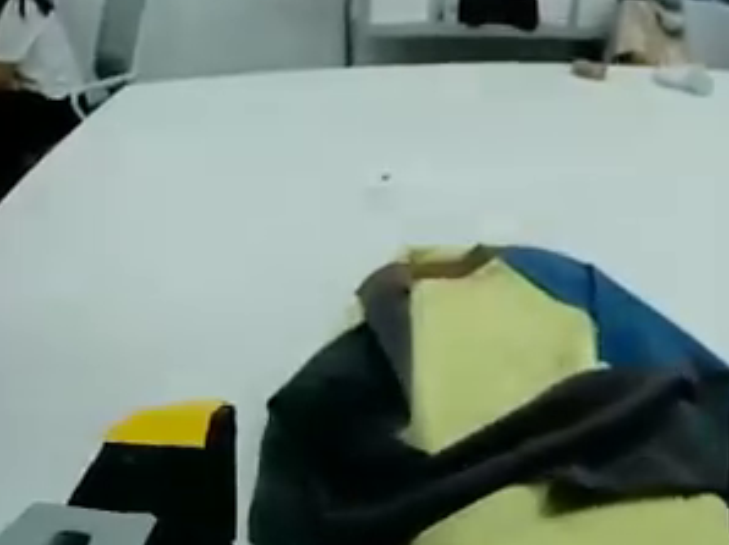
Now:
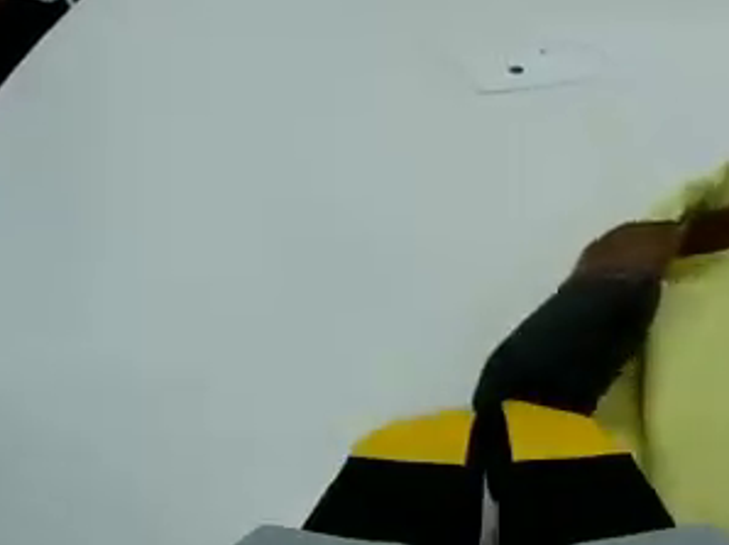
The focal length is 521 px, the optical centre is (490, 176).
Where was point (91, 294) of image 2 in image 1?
[128, 267]
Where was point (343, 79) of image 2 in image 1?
[285, 181]
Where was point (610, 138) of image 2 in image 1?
[432, 215]
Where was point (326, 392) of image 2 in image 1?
[248, 306]
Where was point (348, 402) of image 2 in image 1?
[257, 310]
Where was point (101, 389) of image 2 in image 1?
[130, 304]
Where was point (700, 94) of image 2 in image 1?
[508, 193]
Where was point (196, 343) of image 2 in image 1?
[187, 287]
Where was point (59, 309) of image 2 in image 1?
[107, 272]
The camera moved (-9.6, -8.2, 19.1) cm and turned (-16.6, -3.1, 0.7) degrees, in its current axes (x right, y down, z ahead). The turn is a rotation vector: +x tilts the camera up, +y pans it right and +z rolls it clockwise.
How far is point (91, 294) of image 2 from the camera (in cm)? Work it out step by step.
Match in image 1: (128, 267)
Lens distortion: too large to triangulate
Estimated depth ≈ 18.6 cm
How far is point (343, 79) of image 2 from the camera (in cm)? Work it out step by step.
Match in image 1: (285, 181)
Lens distortion: too large to triangulate
Estimated depth ≈ 33.1 cm
